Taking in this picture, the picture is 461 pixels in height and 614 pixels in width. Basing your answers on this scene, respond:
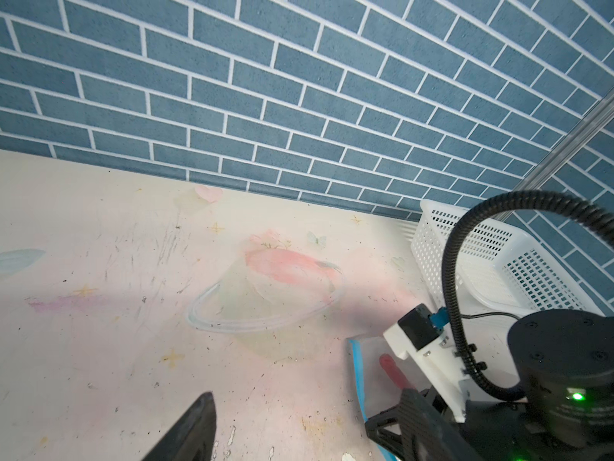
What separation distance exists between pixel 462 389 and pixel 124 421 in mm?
315

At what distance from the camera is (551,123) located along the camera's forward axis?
651mm

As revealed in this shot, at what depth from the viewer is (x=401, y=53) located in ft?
1.567

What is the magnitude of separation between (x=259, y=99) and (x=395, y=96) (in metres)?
0.264

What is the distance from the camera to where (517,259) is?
0.656 metres

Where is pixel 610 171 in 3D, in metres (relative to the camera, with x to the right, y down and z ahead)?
(0.713, -0.129, 0.623)

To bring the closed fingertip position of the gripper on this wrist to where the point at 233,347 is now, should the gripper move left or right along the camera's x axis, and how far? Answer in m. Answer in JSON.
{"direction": "left", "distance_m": 0.094}

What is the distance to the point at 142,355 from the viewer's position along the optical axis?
283 millimetres

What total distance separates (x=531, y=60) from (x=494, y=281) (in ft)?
1.459

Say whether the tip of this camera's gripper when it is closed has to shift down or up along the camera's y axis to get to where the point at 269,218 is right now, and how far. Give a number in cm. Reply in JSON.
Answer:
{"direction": "up", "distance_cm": 7.7}

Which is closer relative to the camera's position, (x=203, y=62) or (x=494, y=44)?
(x=203, y=62)

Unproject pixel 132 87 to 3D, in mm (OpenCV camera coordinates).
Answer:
(-277, -211, 428)

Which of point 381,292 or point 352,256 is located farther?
point 352,256

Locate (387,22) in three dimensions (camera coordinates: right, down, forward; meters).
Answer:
(0.129, -0.310, 0.443)

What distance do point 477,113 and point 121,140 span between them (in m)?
0.723

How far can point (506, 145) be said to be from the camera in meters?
0.665

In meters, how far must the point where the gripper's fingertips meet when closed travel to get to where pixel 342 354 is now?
0.302

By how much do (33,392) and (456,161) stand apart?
828mm

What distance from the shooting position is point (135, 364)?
10.86 inches

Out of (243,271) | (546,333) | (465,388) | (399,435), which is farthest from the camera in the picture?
(243,271)

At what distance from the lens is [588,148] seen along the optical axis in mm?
668

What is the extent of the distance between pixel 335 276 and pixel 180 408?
11.66 inches

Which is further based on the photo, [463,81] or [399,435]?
[463,81]

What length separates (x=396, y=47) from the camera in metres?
0.469

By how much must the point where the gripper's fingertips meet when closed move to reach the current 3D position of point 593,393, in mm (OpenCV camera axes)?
(142, 16, 31)

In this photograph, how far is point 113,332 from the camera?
29.1 cm

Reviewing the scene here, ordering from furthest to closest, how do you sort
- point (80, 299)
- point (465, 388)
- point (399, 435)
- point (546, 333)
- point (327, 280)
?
point (327, 280) > point (80, 299) > point (399, 435) > point (465, 388) > point (546, 333)
